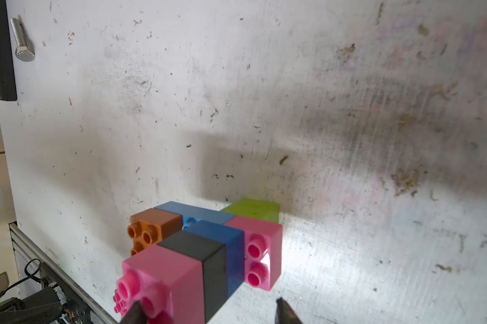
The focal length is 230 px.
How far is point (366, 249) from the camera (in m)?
0.148
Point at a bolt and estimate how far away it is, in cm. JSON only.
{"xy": [24, 52], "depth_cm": 34.4}
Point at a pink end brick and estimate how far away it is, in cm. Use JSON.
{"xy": [262, 237], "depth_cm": 13.2}
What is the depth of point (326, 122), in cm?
14.7
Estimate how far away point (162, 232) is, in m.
0.151
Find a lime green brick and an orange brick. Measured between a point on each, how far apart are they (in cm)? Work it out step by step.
Lime green brick: at (248, 208), depth ≈ 17.5 cm
Orange brick: at (153, 225), depth ≈ 15.3 cm
Offset across the image ≈ 6.8 cm
Depth offset = 17.5 − 15.3 = 2.2 cm
Straight-line distance = √(offset across the image² + depth offset²) = √(6.8² + 2.2²) = 7.1 cm
